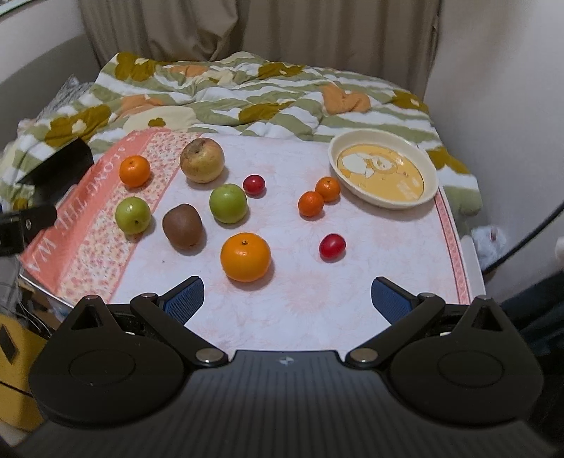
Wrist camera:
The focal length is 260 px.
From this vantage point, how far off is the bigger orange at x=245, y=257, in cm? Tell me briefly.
The bigger orange at x=245, y=257 has a depth from the camera of 28.0 cm.

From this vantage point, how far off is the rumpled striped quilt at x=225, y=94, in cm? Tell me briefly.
The rumpled striped quilt at x=225, y=94 has a depth from the camera of 94.5 cm.

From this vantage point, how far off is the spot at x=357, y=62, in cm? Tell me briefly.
The spot at x=357, y=62 has a depth from the camera of 131.5 cm.

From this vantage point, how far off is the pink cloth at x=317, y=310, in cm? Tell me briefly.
The pink cloth at x=317, y=310 has a depth from the camera of 28.9 cm.

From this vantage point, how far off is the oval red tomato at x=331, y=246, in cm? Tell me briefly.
The oval red tomato at x=331, y=246 has a depth from the camera of 32.1 cm.

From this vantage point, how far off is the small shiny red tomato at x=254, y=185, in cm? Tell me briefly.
The small shiny red tomato at x=254, y=185 has a depth from the camera of 38.4 cm.

